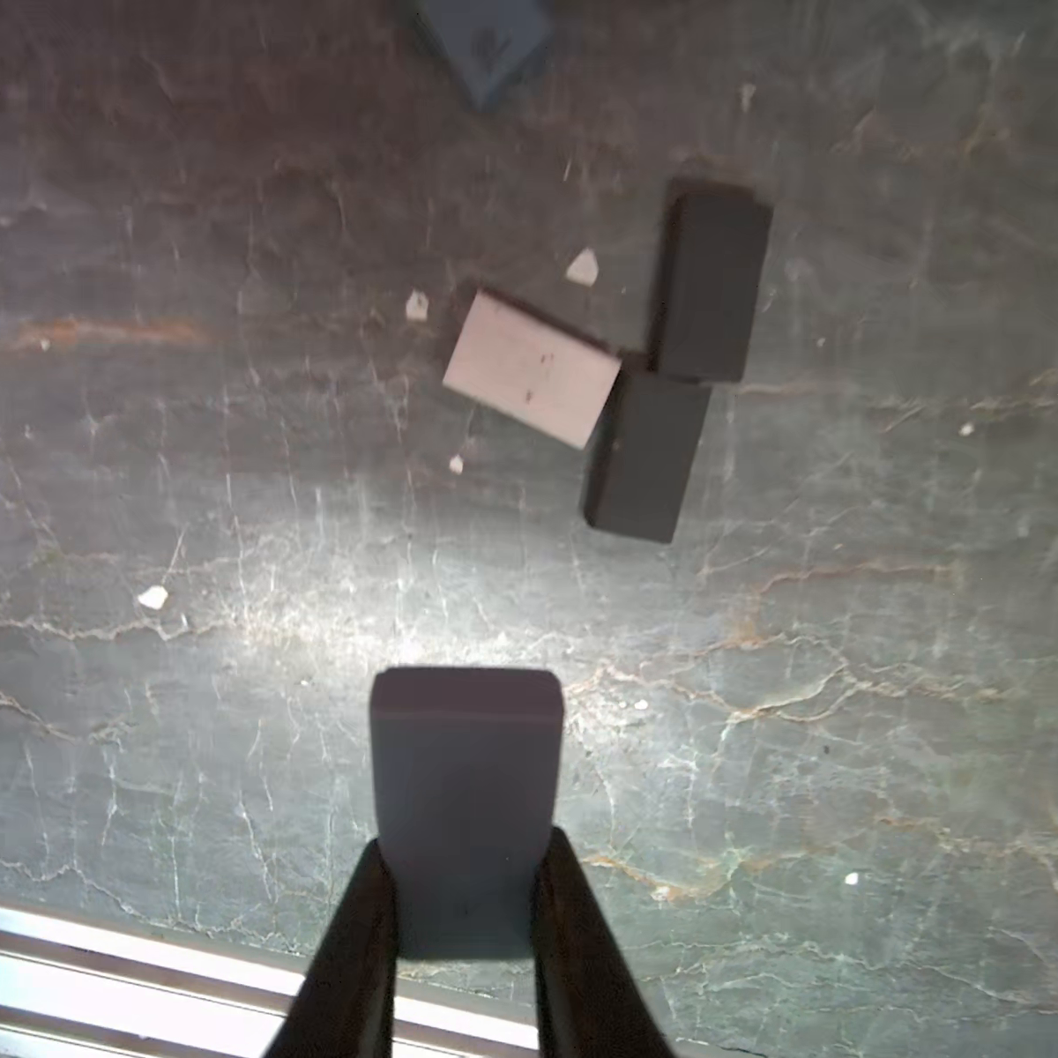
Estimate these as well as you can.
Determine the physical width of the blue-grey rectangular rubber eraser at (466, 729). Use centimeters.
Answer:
2.4 cm
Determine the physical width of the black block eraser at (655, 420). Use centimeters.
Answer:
2.7 cm
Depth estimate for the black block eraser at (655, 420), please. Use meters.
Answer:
0.168 m
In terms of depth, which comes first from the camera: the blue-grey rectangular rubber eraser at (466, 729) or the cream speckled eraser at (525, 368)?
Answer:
the blue-grey rectangular rubber eraser
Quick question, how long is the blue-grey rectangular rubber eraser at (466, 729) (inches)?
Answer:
1.6 in
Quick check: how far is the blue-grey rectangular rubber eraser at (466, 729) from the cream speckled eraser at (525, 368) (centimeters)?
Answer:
11.0 cm
